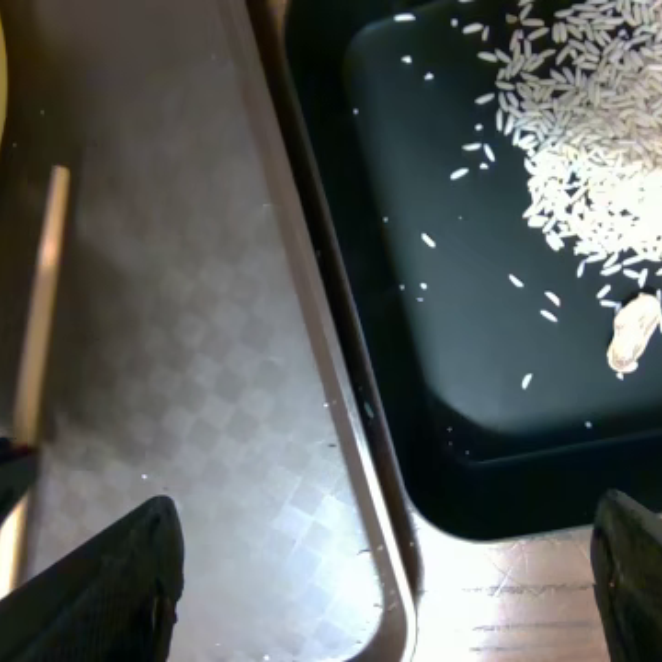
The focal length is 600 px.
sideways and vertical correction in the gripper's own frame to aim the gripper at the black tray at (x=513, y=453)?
52 mm right, 66 mm down
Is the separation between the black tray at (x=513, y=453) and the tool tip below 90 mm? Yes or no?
no
